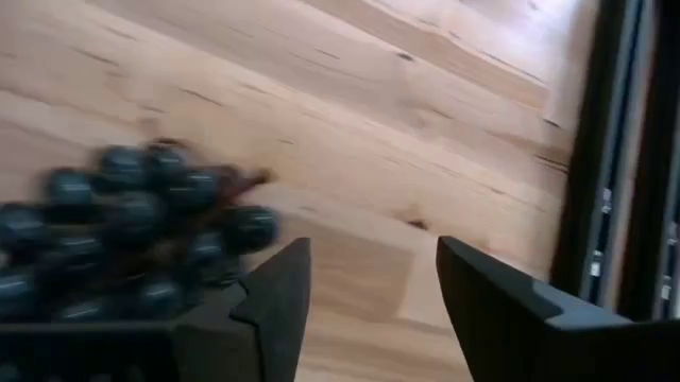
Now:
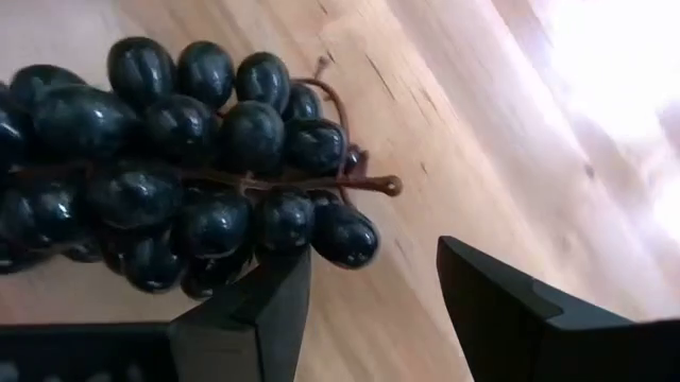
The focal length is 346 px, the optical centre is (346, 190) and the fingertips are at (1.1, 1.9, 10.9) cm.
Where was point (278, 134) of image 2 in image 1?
[152, 206]
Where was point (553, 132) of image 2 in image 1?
[360, 46]
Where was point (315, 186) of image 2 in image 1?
[210, 217]
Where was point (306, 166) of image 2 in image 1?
[194, 210]
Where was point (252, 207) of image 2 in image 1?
[172, 267]
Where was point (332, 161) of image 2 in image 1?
[210, 198]
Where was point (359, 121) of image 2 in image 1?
[209, 141]
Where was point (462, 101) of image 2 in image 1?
[279, 71]
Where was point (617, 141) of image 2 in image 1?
[409, 20]
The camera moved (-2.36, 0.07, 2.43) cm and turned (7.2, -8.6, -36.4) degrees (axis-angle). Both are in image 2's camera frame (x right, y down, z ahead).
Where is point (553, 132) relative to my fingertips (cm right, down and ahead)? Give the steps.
Same point in image 1: (360, 46)
Lens distortion: small
Corrected for the turn = (360, 46) rotated by (-7.2, 8.6, 36.4) degrees = (478, 140)
Shift in x = 478 − 553 = -75 px
Pixels from centre = 478 − 346 = 132 px
Depth = (focal length × move right − pixels from centre × move ahead) / shift = (346 × (-2.36) − 132 × 2.43) / (-75) = (-816.56 − 320.76) / (-75) = -1137.32 / (-75) = 15.2 cm
Right of the camera = (x − centre x) × depth / focal length = (553 − 346) × 15.2 / 346 = 9.1 cm
Down from the camera = (y − centre y) × depth / focal length = (132 − 190) × 15.2 / 346 = -2.5 cm
Offset = (right, down, depth) − fingertips = (9.1, -2.5, 15.2) − (1.1, 1.9, 10.9) = (8.0, -4.4, 4.3) cm
Between the fingers? no
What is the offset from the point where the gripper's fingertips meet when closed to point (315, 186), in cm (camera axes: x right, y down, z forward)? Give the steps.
Same point in image 1: (210, 217)
Lens distortion: small
Corrected for the turn = (210, 217) rotated by (-7.2, 8.6, 36.4) degrees = (261, 189)
Shift in x = 261 − 315 = -54 px
Pixels from centre = 261 − 346 = -85 px
Depth = (focal length × move right − pixels from centre × move ahead) / shift = (346 × (-2.36) − (-85) × 2.43) / (-54) = (-816.56 − (-206.55)) / (-54) = -610.01 / (-54) = 11.3 cm
Right of the camera = (x − centre x) × depth / focal length = (315 − 346) × 11.3 / 346 = -1.0 cm
Down from the camera = (y − centre y) × depth / focal length = (186 − 190) × 11.3 / 346 = -0.1 cm
Offset = (right, down, depth) − fingertips = (-1.0, -0.1, 11.3) − (1.1, 1.9, 10.9) = (-2.1, -2.0, 0.4) cm
Between the fingers? maybe
